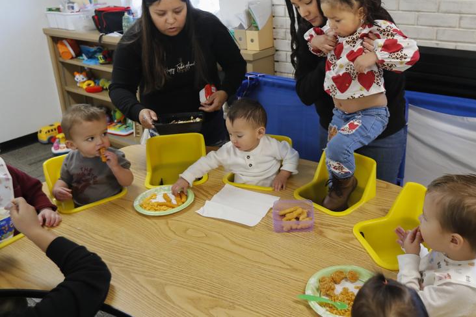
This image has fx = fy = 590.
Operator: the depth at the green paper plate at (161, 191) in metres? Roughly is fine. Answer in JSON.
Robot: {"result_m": 1.9}
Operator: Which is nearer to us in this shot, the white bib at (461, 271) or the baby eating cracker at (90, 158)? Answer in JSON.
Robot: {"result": "white bib"}
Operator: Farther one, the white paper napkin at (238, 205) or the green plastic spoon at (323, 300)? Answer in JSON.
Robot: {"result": "white paper napkin"}
